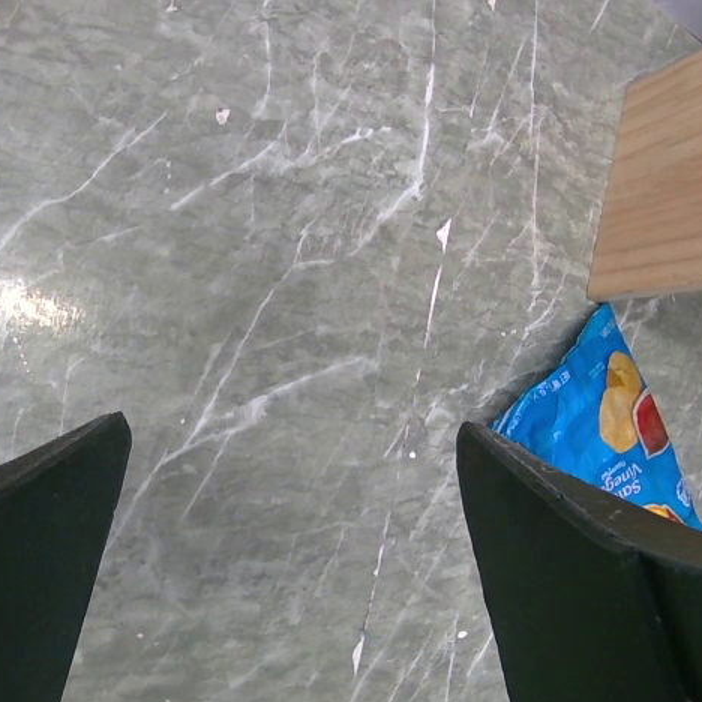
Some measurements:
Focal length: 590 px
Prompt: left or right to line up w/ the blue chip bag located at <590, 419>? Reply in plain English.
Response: The lateral correction needed for the blue chip bag located at <590, 419> is to the right.

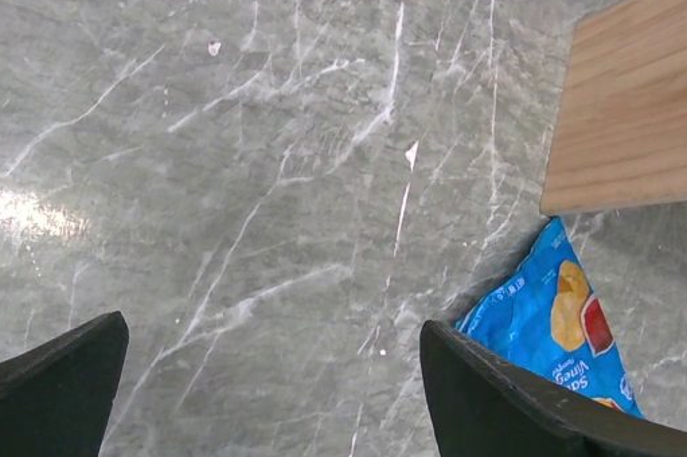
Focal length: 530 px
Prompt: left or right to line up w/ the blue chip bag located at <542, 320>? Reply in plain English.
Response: The lateral correction needed for the blue chip bag located at <542, 320> is to the right.

